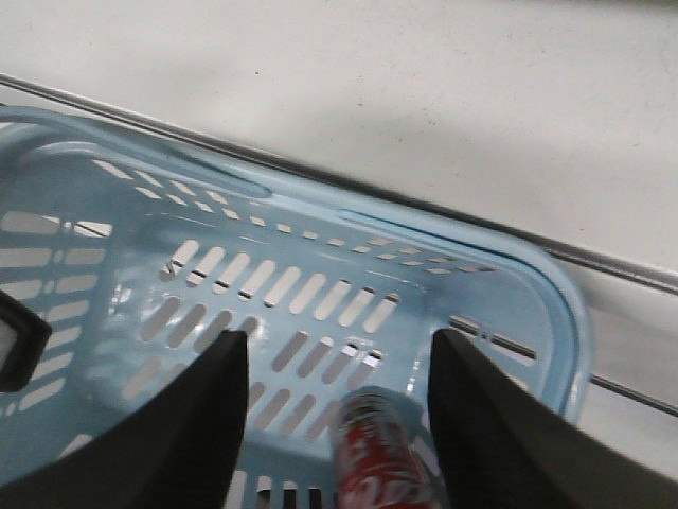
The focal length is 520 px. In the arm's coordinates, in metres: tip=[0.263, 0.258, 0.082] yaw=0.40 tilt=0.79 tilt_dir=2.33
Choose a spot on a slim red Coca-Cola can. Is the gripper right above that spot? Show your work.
Slim red Coca-Cola can: pixel (382, 476)
Spot straight below the gripper: (428, 400)
Offset right in the picture ≈ -0.037 m
Offset up in the picture ≈ -0.038 m
Picture right, in the arm's axes = (cos(yaw), sin(yaw)) = (cos(0.40), sin(0.40)) = (0.921, 0.389)
Picture up, in the arm's axes = (-sin(yaw), cos(yaw)) = (-0.389, 0.921)
Move = offset right * picture right + offset up * picture up = -0.037 * (0.921, 0.389) + (-0.038) * (-0.389, 0.921) = (-0.019, -0.049) m
Goal = tip + move = (0.263, 0.258) + (-0.019, -0.049) = (0.244, 0.209) m
Length of the move = sqrt((-0.019)^2 + (-0.049)^2) = 0.053 m
Lined up (within 0.02 m)? 0.053 >= 0.02, so no
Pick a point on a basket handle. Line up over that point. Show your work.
Basket handle: pixel (125, 145)
Spot straight below the gripper: (428, 400)
Offset right in the picture ≈ -0.094 m
Offset up in the picture ≈ 0.086 m
Picture right, in the arm's axes = (cos(yaw), sin(yaw)) = (cos(0.40), sin(0.40)) = (0.921, 0.389)
Picture up, in the arm's axes = (-sin(yaw), cos(yaw)) = (-0.389, 0.921)
Move = offset right * picture right + offset up * picture up = -0.094 * (0.921, 0.389) + 0.086 * (-0.389, 0.921) = (-0.120, 0.043) m
Goal = tip + move = (0.263, 0.258) + (-0.120, 0.043) = (0.143, 0.301) m
Length of the move = sqrt((-0.120)^2 + 0.043^2) = 0.127 m
Already lined up (within 0.02 m)? 0.127 >= 0.02, so no
